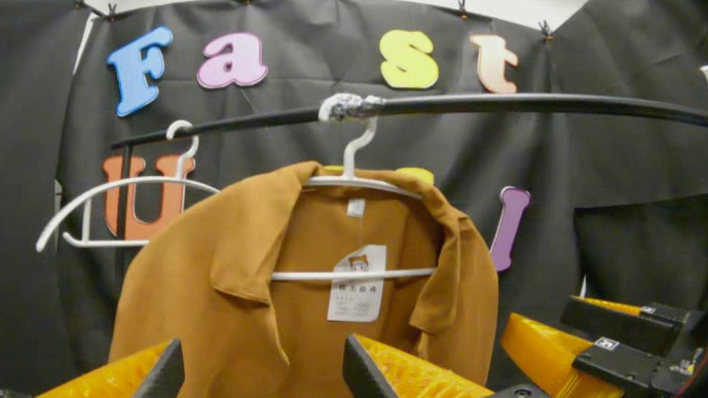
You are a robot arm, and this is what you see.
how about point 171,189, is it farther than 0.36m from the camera Yes
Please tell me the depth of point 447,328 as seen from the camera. Approx. 0.276m
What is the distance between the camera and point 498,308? Approx. 0.837m
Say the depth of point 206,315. Approx. 0.220m
